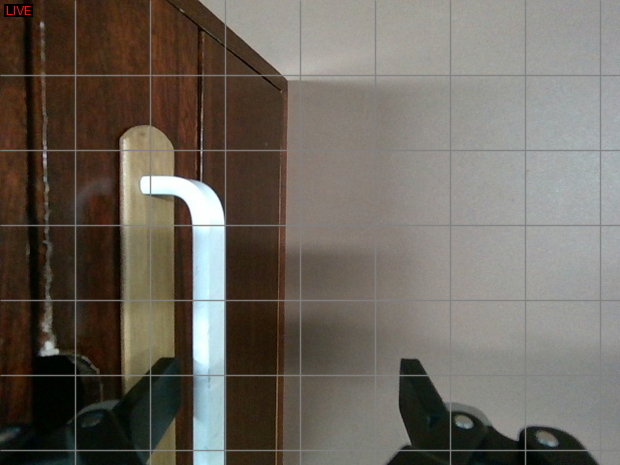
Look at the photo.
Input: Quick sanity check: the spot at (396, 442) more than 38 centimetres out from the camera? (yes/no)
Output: No
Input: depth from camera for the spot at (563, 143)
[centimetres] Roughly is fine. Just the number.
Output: 23
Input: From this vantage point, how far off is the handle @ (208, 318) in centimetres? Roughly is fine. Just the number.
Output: 15
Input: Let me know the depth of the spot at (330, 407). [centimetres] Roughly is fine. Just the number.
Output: 30
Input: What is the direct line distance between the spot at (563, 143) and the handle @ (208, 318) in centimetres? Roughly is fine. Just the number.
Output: 24
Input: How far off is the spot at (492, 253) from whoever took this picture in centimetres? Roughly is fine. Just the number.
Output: 25
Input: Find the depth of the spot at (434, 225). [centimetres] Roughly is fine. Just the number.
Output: 26
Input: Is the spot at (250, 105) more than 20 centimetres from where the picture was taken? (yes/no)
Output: Yes
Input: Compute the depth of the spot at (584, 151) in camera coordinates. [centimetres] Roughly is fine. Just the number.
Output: 23
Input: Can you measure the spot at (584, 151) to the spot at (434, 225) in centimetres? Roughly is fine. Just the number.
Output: 10
